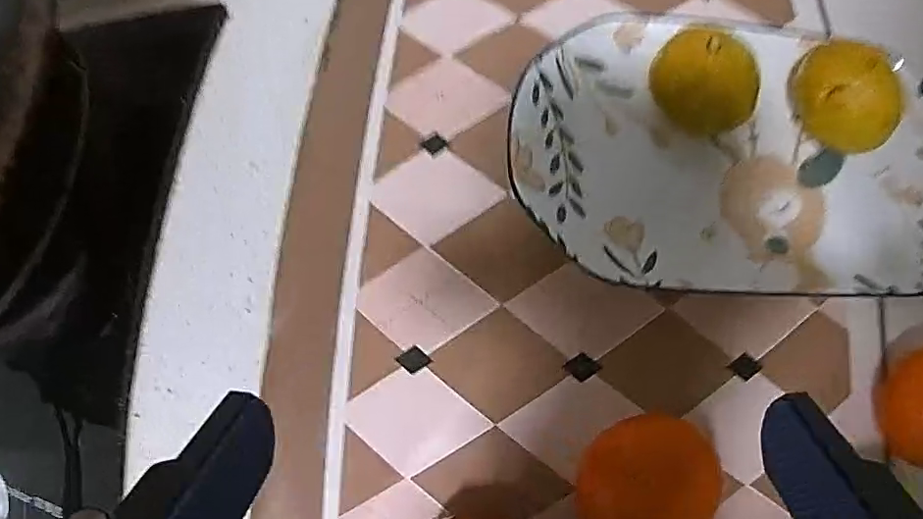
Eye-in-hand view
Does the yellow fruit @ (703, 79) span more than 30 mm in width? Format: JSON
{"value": true}
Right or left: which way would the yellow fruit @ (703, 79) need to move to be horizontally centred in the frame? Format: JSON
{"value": "left"}
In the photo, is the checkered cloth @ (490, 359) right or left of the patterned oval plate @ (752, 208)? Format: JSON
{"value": "left"}
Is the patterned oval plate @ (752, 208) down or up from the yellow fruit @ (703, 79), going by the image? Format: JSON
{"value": "down"}
